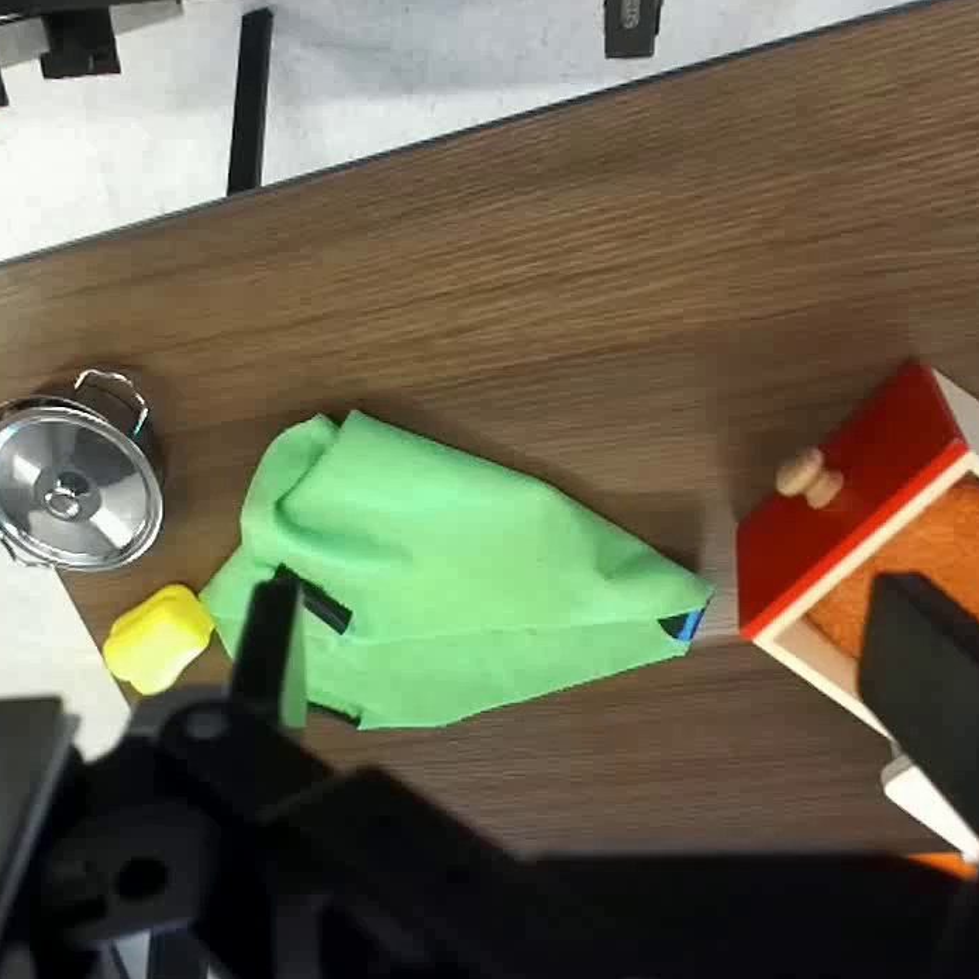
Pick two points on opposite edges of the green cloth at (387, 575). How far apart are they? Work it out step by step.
True size ≈ 21.0 cm
Edges: (242, 513), (612, 673)
Size in pixels = √((612 - 242)² + (673 - 513)²) = 403 px
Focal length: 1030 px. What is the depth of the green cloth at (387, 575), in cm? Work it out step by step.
Depth = focal length × true size / size in pixels = 1030 × 21.0 / 403 = 53.7 cm
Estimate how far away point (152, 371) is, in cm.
52.4
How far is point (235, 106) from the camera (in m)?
1.021
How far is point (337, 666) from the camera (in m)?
0.586
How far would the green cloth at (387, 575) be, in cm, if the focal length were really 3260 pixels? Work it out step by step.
Depth = focal length × true size / size in pixels = 3260 × 21.0 / 403 = 169.9 cm
